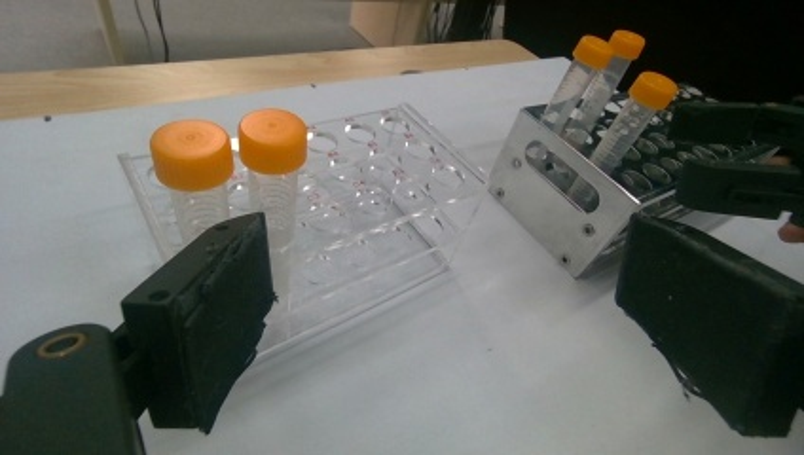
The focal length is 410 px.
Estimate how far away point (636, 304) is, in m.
0.090
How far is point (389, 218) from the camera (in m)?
0.185
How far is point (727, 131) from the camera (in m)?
0.234
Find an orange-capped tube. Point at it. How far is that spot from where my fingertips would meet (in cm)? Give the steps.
Where the fingertips would meet: at (438, 234), depth ≈ 11.2 cm
Orange-capped tube: at (190, 146), depth ≈ 11.2 cm
Forward = object depth − fingertip depth = 11.2 − 11.2 = 0.0 cm
Right of the fingertips ≈ -6.7 cm
Down from the fingertips ≈ -2.4 cm
Straight-line distance = √(forward² + right² + down²) = √(0.0² + (-6.7)² + (-2.4)²) = 7.1 cm
